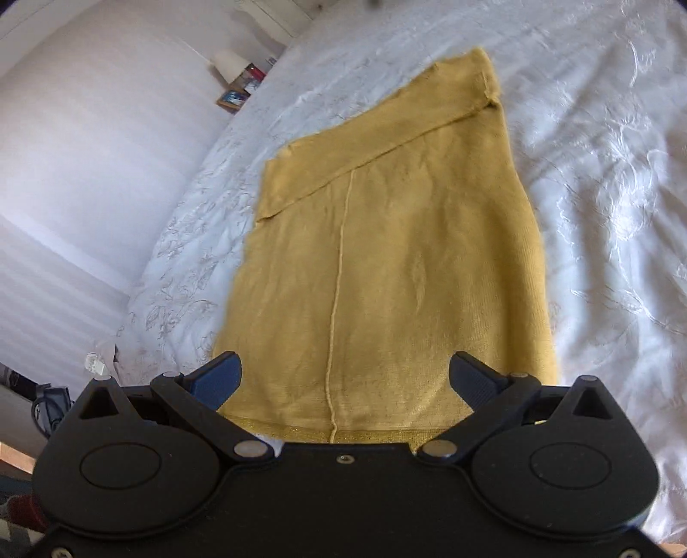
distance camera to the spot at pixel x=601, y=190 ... 0.162 meters
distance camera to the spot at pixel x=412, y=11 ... 0.647 meters
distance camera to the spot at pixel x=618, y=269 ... 0.143 meters
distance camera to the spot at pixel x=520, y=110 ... 0.245 meters
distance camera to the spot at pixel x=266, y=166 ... 0.550 meters
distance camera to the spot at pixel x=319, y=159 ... 0.459 meters
